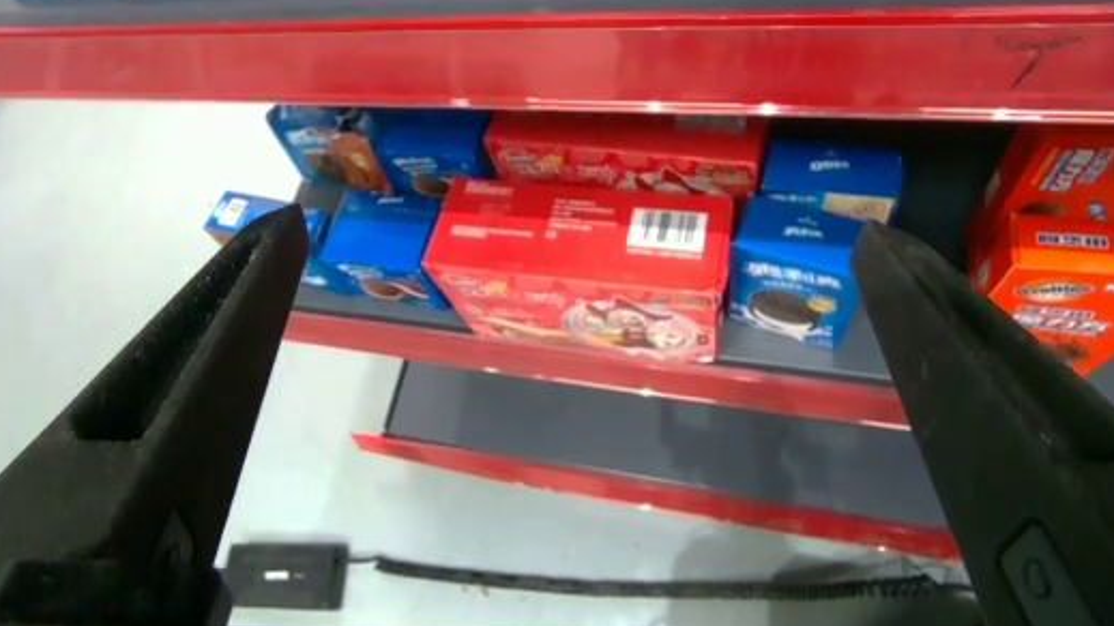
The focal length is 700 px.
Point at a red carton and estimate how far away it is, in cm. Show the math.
Pixel: (569, 266)
Edges: (425, 260), (725, 280)
Size in pixels = sqrt((725 - 425)^2 + (280 - 260)^2) = 301 px
Physical size ≈ 23.8 cm
Depth = focal length * physical size / size in pixels = 700 * 23.8 / 301 = 55.3 cm
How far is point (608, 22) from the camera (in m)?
0.278
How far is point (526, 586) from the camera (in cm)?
110.0
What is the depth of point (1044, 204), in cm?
52.8
